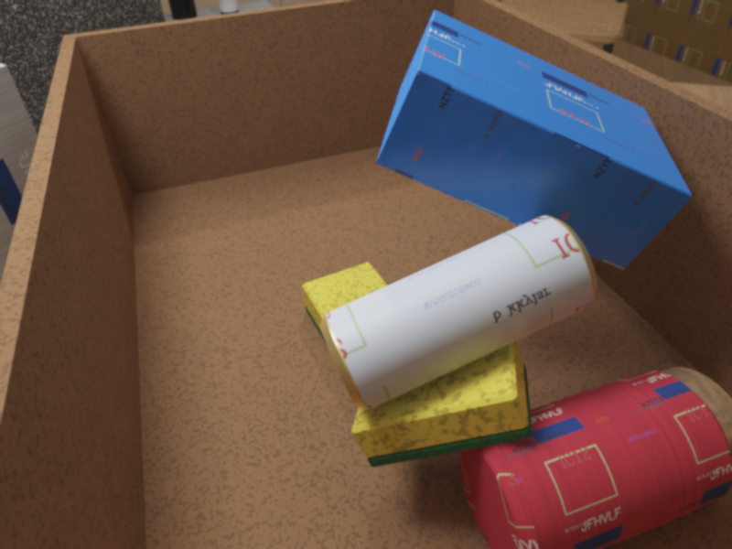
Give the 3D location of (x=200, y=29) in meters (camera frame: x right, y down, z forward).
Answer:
(-0.158, -0.235, 0.535)

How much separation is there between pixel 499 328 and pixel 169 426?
23.7cm

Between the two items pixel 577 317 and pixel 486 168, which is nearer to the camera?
pixel 486 168

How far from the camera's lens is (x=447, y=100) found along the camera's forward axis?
0.273 meters

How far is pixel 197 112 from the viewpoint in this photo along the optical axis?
22.84 inches

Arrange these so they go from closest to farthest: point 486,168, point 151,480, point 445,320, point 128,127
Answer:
point 445,320 < point 486,168 < point 151,480 < point 128,127

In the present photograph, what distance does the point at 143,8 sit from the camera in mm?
958

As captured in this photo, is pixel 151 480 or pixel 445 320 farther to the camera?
pixel 151 480

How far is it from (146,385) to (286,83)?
0.349 m

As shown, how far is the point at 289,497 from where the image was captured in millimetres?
334

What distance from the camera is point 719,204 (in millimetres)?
346

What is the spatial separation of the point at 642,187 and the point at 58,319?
0.294m

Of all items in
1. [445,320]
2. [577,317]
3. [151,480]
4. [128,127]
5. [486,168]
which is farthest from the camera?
[128,127]

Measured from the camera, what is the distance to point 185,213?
1.899 feet

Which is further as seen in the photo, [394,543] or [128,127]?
[128,127]

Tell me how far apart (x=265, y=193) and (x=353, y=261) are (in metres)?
0.157

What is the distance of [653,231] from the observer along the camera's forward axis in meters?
0.299

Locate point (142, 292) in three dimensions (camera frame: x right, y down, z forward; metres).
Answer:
(-0.194, 0.016, 0.485)

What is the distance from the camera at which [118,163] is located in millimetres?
570

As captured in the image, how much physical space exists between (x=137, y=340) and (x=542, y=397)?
1.007ft

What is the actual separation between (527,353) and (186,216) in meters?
0.365

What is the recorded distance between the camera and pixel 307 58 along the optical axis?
584mm

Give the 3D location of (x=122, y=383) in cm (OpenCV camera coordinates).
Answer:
(-15.5, 6.9, 35.3)
